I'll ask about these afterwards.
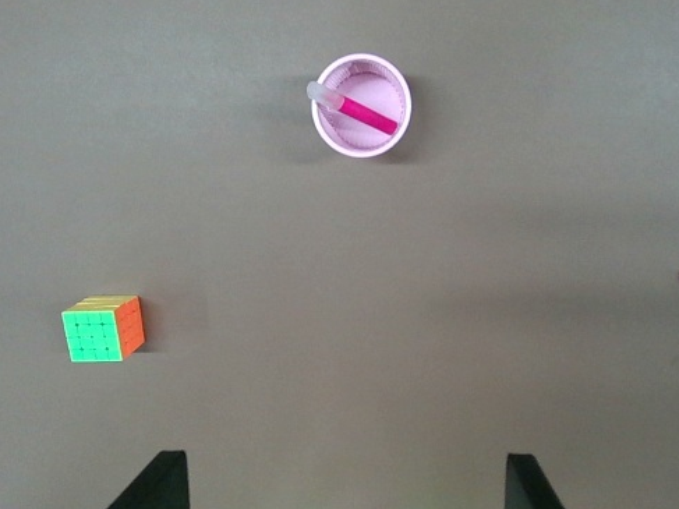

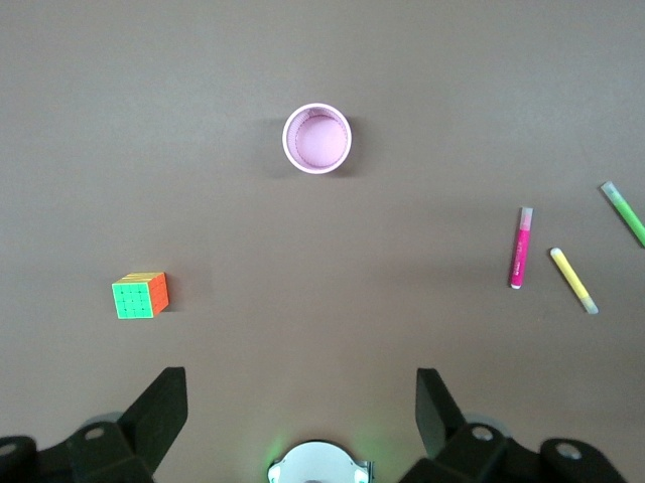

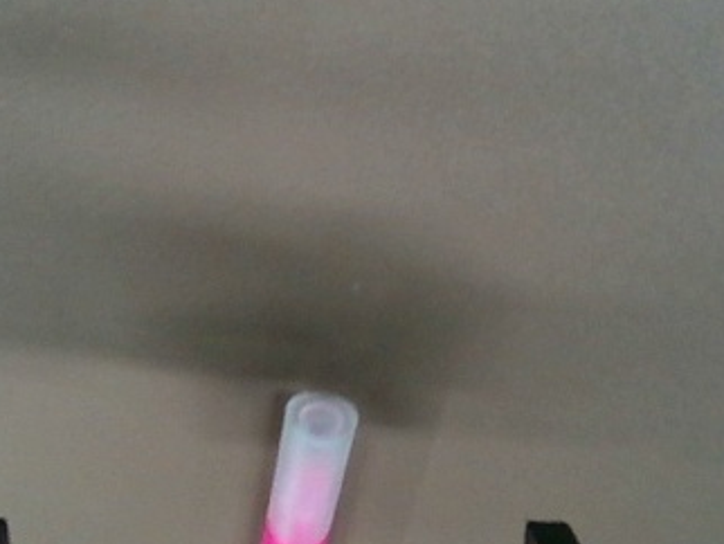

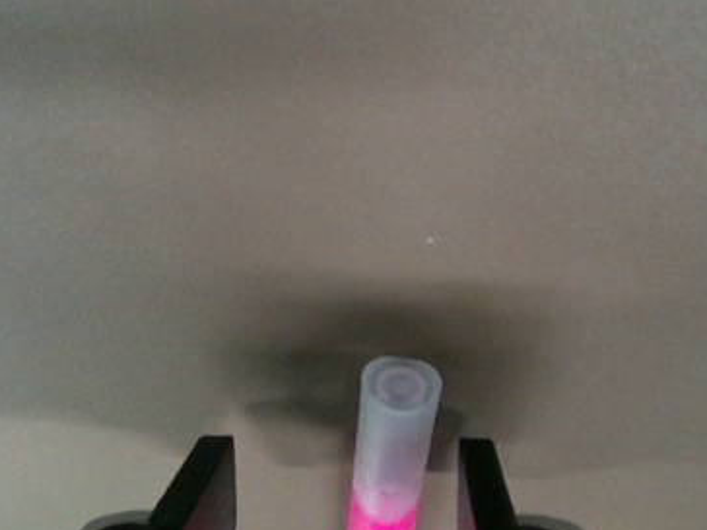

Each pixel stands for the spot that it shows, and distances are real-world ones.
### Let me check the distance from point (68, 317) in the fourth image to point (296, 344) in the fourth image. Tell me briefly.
About 4.5 cm apart.

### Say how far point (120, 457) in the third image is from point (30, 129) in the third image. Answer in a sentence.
It comes to 8.4 cm.

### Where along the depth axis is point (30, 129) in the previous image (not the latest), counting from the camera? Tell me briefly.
Close to 15.3 cm.

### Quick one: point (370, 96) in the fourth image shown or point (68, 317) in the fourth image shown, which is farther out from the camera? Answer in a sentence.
I think point (68, 317) in the fourth image shown.

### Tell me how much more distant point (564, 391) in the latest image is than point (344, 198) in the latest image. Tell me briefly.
by 2.2 cm

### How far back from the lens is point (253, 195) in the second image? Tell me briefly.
Around 62.4 cm.

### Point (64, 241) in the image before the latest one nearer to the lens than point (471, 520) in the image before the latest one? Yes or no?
Yes

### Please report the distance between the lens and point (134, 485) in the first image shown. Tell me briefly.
13.1 cm.

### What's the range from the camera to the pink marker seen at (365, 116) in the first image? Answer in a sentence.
The pink marker seen at (365, 116) in the first image sits about 53.4 cm away.

